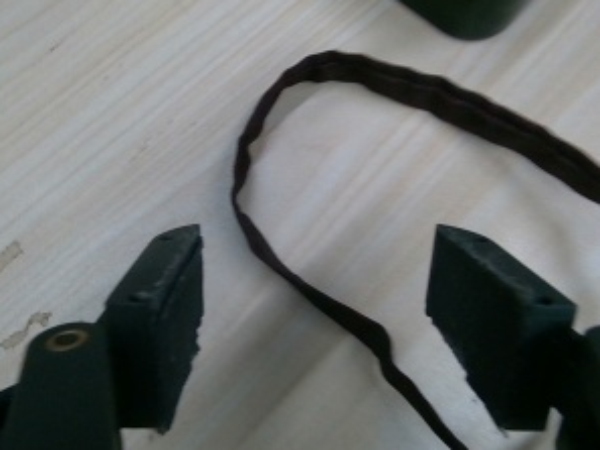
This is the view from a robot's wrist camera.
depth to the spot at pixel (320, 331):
13.9 cm.
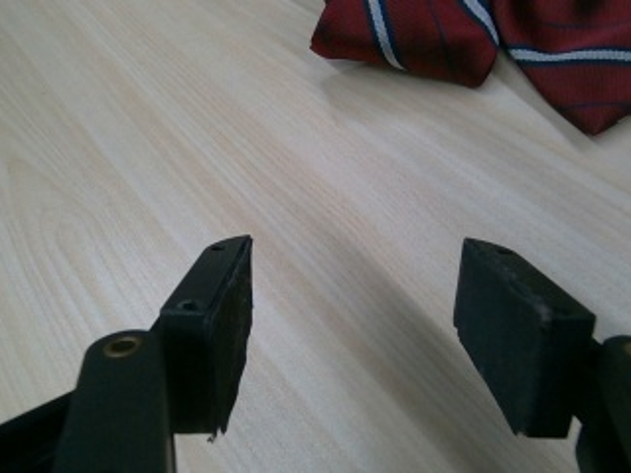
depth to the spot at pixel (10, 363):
16.8 cm.
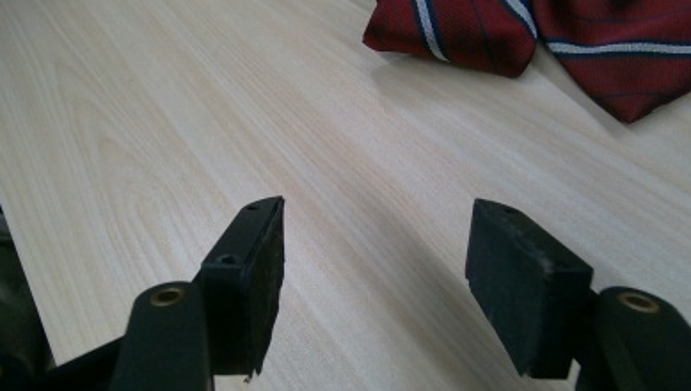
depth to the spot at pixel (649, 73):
13.5 cm.
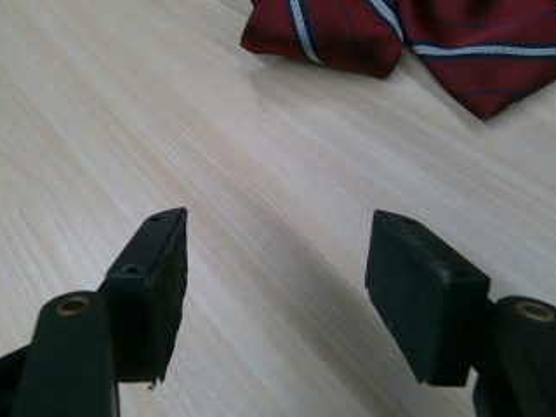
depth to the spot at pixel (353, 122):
16.4 cm.
